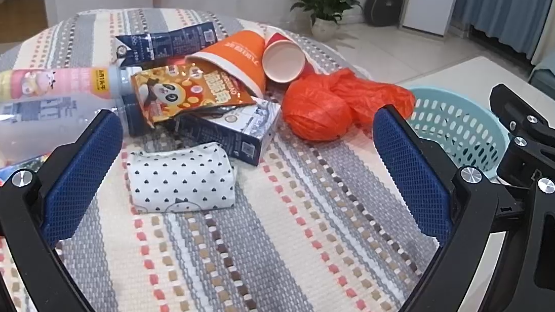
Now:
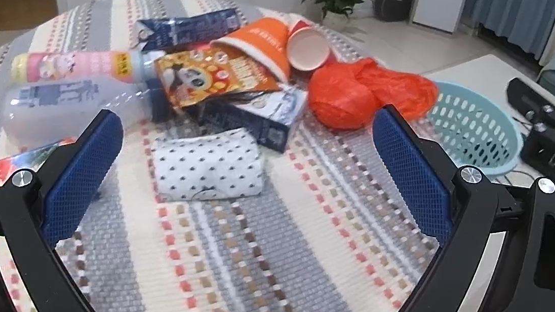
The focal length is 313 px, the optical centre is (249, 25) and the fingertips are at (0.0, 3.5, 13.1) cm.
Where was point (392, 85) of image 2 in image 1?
[368, 96]
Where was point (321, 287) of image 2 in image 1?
[293, 297]
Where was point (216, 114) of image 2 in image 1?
[191, 128]
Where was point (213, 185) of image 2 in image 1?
[186, 198]
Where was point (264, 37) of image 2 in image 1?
[239, 51]
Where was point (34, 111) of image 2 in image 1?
[17, 127]
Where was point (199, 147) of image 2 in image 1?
[172, 160]
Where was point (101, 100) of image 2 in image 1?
[79, 115]
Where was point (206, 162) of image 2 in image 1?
[179, 175]
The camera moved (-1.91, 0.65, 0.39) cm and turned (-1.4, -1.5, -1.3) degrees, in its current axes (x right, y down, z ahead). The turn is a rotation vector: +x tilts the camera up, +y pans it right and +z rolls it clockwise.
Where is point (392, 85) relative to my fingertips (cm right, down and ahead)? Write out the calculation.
Match in image 1: (368, 96)
Lens distortion: too large to triangulate
Depth by eye ≈ 30.3 cm
Right of the camera ≈ 15.2 cm
Down from the camera ≈ 6.4 cm
From the fingertips = (right, down, depth) - fingertips = (15.2, 6.4, 30.3) - (0.0, 3.5, 13.1) = (15.2, 2.9, 17.2) cm
Between the fingers? no
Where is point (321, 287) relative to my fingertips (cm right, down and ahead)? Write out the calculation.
Match in image 1: (293, 297)
Lens distortion: too large to triangulate
Depth by eye ≈ 14.8 cm
Right of the camera ≈ 4.8 cm
Down from the camera ≈ 17.4 cm
From the fingertips = (right, down, depth) - fingertips = (4.8, 17.4, 14.8) - (0.0, 3.5, 13.1) = (4.8, 13.9, 1.7) cm
Between the fingers? no
